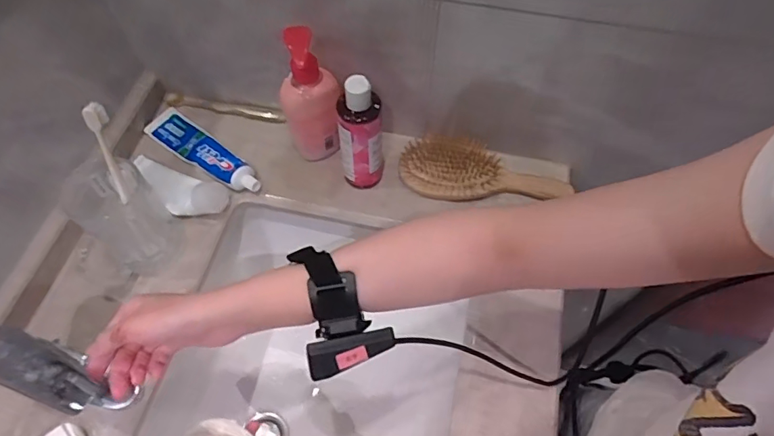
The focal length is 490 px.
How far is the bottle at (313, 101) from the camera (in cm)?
59.0
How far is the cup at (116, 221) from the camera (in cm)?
54.1
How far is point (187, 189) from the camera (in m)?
0.601
